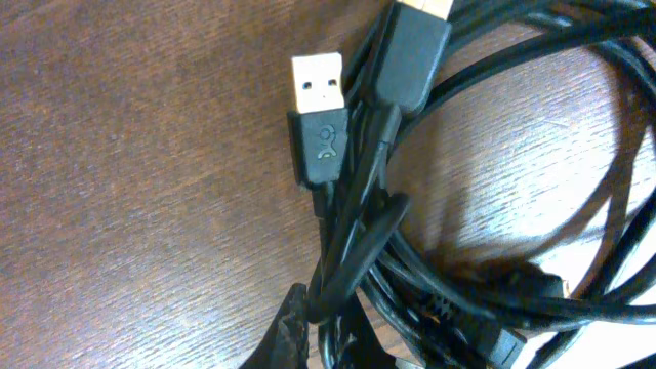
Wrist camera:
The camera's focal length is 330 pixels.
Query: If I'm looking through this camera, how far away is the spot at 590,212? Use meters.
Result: 0.126 metres.
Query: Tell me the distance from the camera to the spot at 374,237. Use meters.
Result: 0.089 metres.
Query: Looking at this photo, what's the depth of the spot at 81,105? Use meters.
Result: 0.109 metres.
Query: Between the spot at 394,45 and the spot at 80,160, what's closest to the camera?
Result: The spot at 394,45.
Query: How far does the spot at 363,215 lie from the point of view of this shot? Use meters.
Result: 0.093 metres.
